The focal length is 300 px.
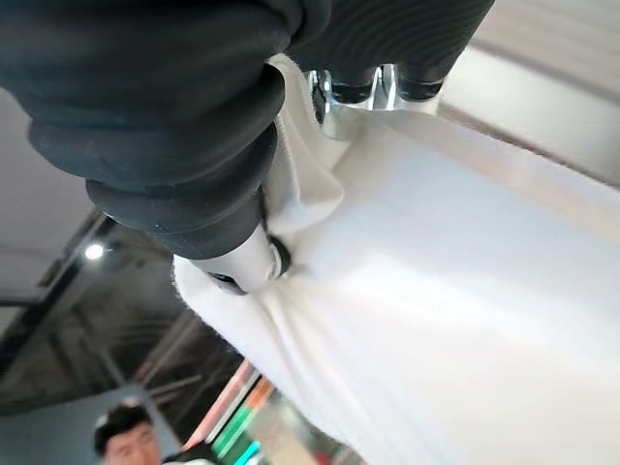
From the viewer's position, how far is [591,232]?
0.311 ft

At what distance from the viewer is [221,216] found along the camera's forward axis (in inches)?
2.63

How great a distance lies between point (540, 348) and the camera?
9.2cm

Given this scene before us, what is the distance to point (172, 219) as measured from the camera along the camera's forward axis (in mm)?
64

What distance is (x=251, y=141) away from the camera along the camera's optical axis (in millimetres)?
66

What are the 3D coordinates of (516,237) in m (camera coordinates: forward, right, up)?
(0.101, 0.072, 0.002)

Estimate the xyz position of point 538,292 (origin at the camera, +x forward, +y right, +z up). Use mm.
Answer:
(95, 74, -15)

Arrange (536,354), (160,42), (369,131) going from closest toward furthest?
1. (160,42)
2. (536,354)
3. (369,131)

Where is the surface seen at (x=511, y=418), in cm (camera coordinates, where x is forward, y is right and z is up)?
(8.7, 6.0, -4.9)

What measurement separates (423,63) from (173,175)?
0.086 meters

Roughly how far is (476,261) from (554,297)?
23mm

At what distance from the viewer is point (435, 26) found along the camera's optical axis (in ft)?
0.256

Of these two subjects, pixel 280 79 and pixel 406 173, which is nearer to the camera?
pixel 280 79

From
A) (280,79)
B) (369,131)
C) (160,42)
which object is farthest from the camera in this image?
(369,131)

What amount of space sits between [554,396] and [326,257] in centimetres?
7.7

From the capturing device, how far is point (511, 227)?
10.3cm

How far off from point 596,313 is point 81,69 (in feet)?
0.436

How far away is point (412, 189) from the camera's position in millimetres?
110

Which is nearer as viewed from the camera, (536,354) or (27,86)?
(27,86)

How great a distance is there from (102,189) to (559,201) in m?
0.132

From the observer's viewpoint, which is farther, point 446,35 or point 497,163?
point 497,163

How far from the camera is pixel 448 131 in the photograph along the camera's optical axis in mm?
115

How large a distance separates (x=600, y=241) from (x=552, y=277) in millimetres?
17
